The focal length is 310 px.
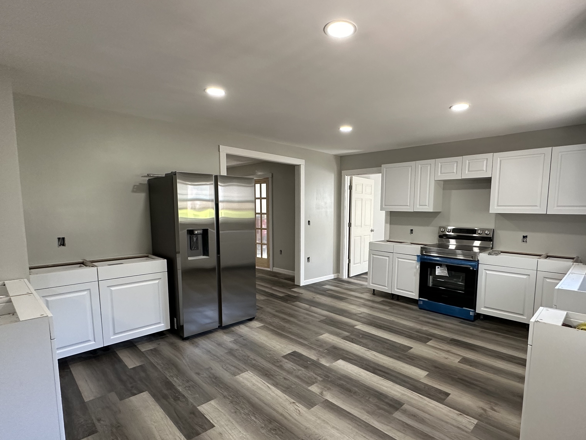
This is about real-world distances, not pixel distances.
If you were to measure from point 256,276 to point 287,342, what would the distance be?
3.29m

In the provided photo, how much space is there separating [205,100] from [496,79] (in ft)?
8.19

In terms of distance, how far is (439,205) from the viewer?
453cm

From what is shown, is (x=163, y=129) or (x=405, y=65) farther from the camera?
(x=163, y=129)

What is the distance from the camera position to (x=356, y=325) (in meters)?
3.65

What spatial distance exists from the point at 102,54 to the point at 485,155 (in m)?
4.10

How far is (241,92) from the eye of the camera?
2.84 meters

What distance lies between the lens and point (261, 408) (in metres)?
2.16

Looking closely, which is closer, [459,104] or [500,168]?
[459,104]

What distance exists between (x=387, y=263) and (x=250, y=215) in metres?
2.32

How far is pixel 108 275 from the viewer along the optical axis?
313cm

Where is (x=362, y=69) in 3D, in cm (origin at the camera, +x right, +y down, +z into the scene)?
(52, -107, 227)

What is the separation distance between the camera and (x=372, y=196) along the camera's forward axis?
22.3 ft

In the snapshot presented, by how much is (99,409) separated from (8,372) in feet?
3.03

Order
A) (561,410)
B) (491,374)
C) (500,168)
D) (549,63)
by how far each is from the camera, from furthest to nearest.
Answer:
(500,168)
(491,374)
(549,63)
(561,410)

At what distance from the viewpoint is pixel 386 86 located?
256 cm

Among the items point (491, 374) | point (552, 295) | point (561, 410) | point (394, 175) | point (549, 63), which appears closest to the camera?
point (561, 410)

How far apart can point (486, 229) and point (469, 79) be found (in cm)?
255

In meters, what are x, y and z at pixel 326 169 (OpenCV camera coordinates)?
(0.69, -0.92, 5.91)

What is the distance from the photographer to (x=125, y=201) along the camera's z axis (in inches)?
145

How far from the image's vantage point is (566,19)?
1552 mm

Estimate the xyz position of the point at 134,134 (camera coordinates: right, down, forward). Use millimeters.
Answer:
(-1739, -936, 3733)
